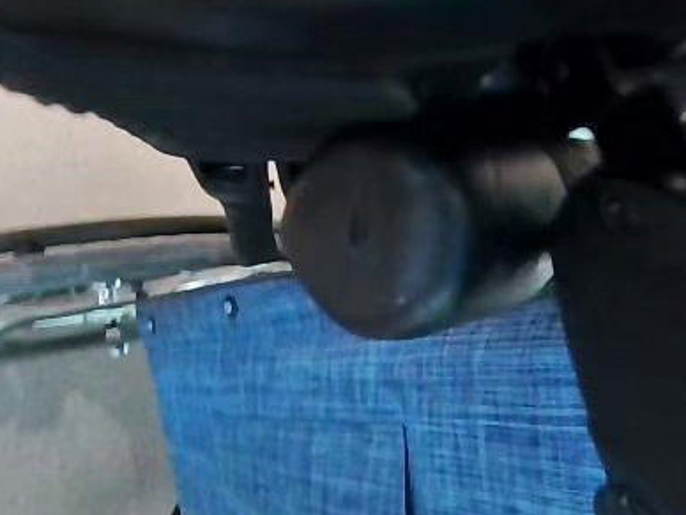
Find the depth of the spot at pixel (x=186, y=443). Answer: 359 mm
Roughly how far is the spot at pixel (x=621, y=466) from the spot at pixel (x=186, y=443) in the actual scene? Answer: 341 mm
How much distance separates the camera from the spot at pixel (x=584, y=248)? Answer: 66 mm
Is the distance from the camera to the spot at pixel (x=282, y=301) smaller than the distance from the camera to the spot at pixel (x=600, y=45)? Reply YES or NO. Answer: NO
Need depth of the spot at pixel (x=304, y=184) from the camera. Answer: 78 mm
